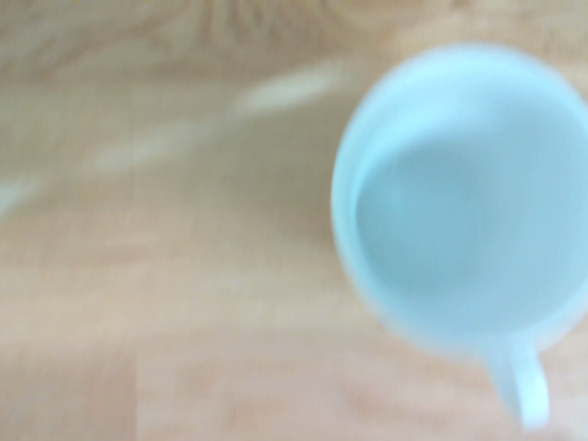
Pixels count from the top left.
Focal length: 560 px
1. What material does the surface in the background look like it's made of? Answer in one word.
Wood
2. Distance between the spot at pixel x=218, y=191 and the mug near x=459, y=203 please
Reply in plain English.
Approximately 4.0 in.
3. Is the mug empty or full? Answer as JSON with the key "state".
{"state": "empty"}
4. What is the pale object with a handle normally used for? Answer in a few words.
Holding drinks
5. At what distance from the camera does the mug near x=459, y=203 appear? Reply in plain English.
I'd say 9.3 in.
